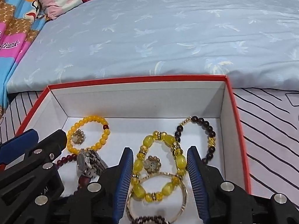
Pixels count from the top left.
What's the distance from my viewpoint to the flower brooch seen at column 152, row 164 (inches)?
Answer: The z-distance from the camera to the flower brooch seen at column 152, row 164 is 7.2 inches.
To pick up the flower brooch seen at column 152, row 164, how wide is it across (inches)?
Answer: The flower brooch seen at column 152, row 164 is approximately 0.7 inches in width.
